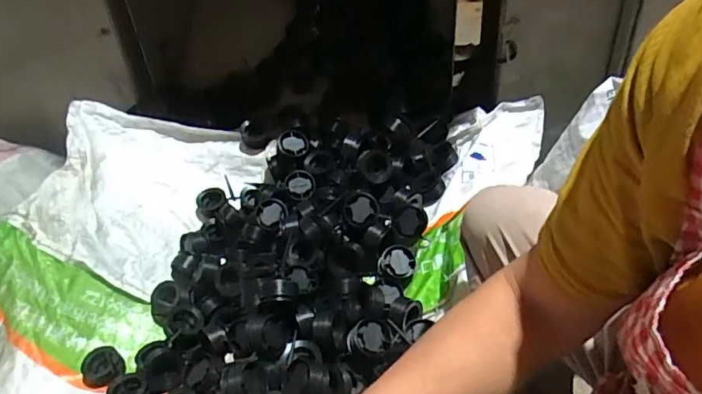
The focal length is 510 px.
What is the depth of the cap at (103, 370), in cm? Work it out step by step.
Opposite edges: (80, 367), (126, 367)
Real size ≈ 7.2 cm
Apparent size = 126 - 80 = 46 px
Distance = focal length · real size / apparent size = 510 · 7.2 / 46 = 79.8 cm
